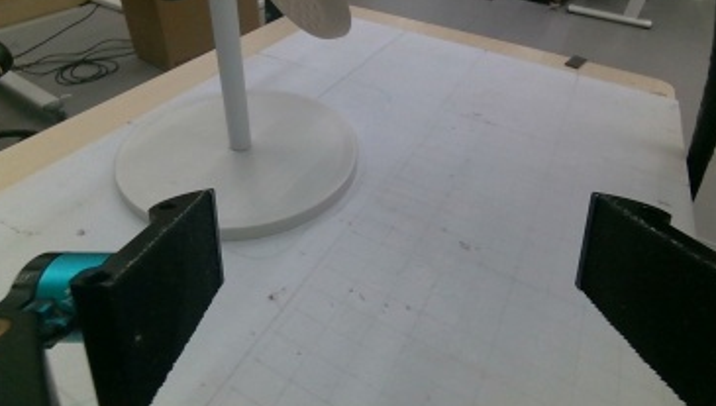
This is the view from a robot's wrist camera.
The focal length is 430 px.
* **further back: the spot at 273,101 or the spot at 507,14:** the spot at 507,14
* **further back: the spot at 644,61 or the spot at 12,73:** the spot at 644,61
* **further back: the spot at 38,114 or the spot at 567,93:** the spot at 38,114
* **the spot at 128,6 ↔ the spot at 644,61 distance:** 2.6m
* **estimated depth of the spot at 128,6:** 1.7m
